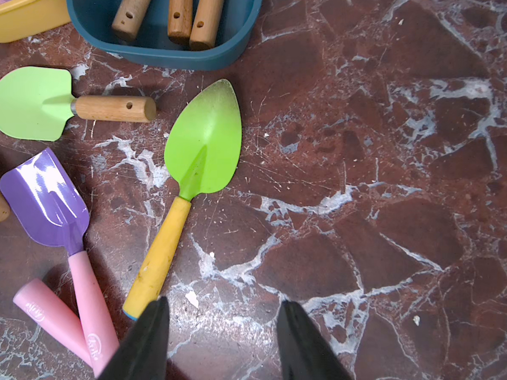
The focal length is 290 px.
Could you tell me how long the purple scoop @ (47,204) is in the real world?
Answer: Probably 100 mm.
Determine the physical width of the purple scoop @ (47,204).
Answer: Something like 65 mm.
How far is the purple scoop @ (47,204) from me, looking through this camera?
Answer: Close to 288 mm.
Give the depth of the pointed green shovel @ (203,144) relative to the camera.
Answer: Looks like 284 mm.
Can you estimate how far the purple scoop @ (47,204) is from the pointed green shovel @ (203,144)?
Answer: I'd say 166 mm.
